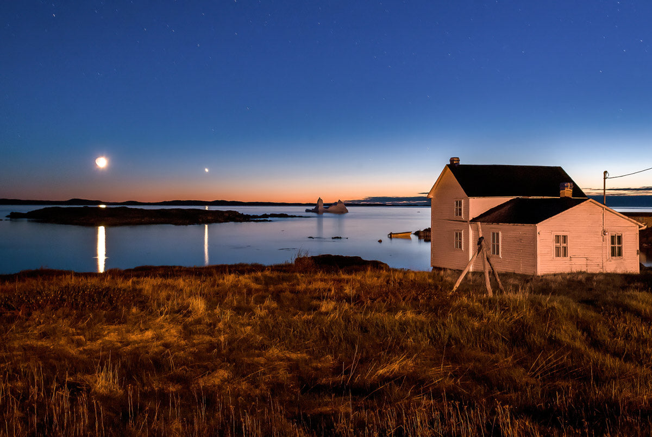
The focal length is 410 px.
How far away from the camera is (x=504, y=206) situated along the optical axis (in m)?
26.9

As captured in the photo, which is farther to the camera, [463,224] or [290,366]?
[463,224]

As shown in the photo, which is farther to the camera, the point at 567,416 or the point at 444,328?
the point at 444,328

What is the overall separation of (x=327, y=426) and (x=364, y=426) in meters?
0.40

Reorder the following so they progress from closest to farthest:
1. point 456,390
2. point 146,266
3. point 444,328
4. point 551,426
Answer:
point 551,426 < point 456,390 < point 444,328 < point 146,266

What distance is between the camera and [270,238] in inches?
3004

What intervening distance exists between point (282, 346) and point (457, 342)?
3060 millimetres

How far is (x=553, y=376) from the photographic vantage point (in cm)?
589

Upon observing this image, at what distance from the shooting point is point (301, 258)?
24.0 meters

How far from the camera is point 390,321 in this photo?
8328 mm

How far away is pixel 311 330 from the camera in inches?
304

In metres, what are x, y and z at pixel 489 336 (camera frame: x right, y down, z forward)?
(2.98, 2.15, 7.55)

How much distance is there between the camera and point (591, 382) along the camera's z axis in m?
5.44

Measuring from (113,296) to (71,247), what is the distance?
2296 inches

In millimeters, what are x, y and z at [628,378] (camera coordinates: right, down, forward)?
(4105, 2176, 5629)

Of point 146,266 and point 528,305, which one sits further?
point 146,266

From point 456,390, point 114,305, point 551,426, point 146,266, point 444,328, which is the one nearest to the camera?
point 551,426

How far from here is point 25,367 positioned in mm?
5883

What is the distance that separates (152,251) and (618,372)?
5804 cm

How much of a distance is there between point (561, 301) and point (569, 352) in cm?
513

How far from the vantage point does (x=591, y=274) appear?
21.9 metres

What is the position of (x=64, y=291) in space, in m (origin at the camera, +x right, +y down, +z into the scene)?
(-6.34, 1.76, 10.05)

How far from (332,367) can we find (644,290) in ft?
45.4
